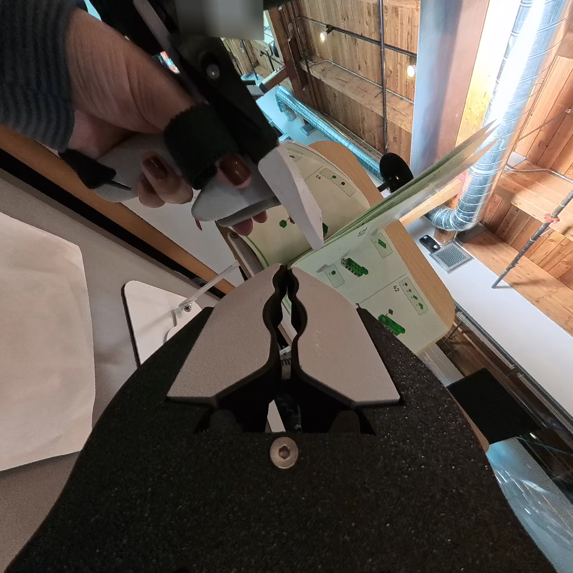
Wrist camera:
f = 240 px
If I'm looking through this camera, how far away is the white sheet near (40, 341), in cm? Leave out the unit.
18.6

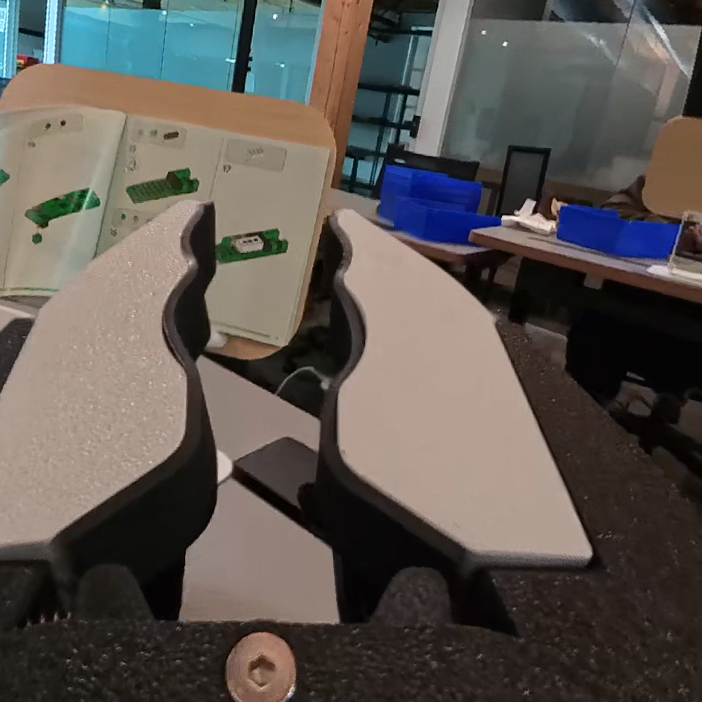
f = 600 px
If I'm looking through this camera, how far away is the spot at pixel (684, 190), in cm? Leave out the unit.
149.8

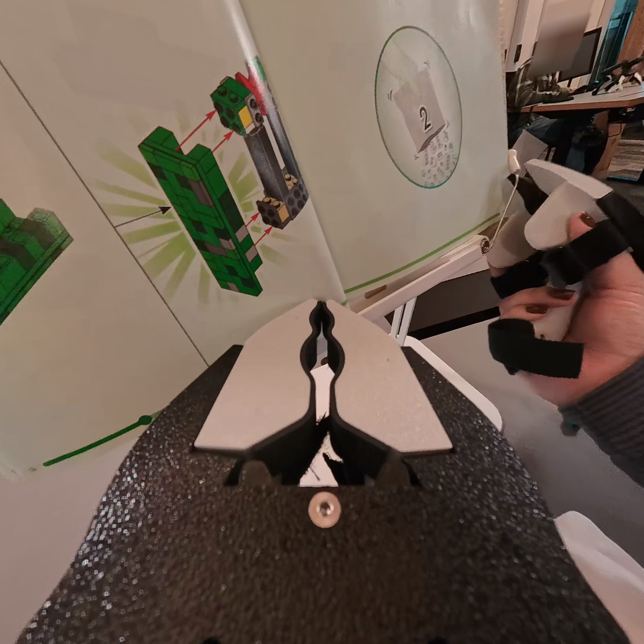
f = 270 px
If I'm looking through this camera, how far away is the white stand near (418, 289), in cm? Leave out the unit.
18.2

